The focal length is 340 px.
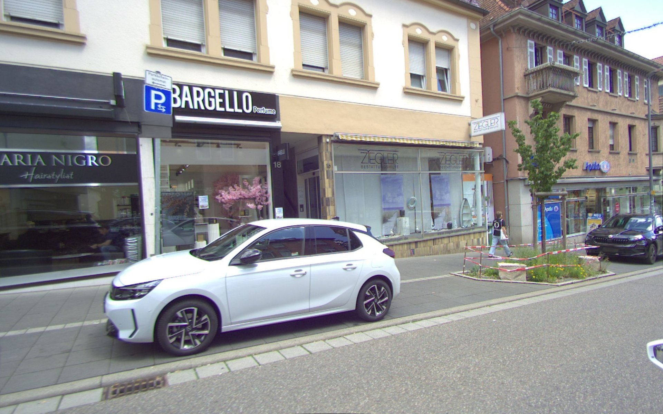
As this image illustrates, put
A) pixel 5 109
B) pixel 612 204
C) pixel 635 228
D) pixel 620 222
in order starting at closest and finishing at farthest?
pixel 5 109 < pixel 635 228 < pixel 620 222 < pixel 612 204

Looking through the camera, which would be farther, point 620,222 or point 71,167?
point 620,222

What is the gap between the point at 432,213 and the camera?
13.0 metres

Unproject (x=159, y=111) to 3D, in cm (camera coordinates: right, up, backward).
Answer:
(-289, 156, -562)

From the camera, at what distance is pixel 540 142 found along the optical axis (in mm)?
8715

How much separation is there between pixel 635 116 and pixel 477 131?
16.2 meters

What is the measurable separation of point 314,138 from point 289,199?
8.75 ft

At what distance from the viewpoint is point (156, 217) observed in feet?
25.5

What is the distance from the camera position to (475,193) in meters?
13.6

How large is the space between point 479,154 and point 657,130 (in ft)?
78.4

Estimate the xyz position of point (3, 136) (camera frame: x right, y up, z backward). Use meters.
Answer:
(-6.66, 1.42, -6.85)

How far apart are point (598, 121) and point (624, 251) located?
36.8ft

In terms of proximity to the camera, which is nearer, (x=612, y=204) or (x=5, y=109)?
(x=5, y=109)

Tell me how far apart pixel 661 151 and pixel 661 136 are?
1131 millimetres

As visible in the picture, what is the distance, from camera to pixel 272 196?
30.3 ft

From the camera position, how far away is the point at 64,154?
6.85m

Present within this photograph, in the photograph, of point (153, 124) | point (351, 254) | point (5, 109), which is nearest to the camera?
point (351, 254)

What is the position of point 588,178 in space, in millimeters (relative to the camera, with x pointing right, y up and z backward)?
(13558, 1608, -18111)

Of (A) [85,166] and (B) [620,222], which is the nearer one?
(A) [85,166]

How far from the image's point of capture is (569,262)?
861cm

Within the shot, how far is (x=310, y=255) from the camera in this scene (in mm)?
4507

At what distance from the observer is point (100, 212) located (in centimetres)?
1121

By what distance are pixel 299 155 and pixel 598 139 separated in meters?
17.5
